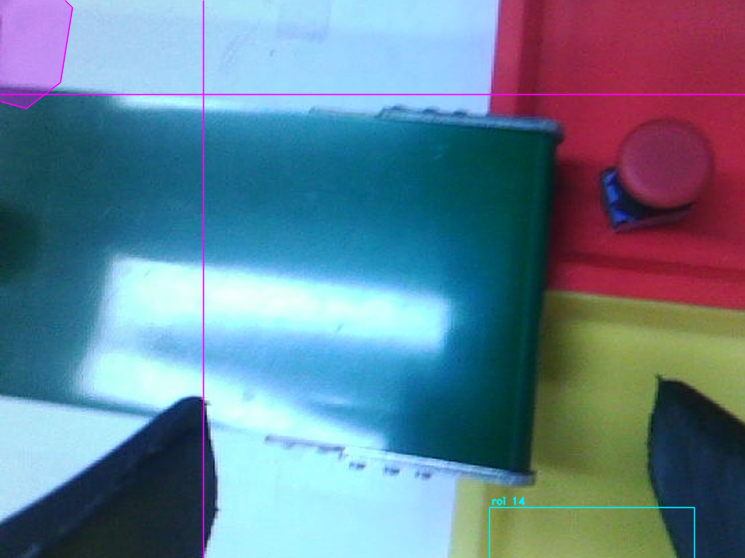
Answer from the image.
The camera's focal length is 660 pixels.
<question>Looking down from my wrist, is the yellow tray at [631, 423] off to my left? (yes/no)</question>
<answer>no</answer>
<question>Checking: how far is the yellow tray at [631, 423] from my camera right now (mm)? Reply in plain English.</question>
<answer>That's 333 mm.</answer>
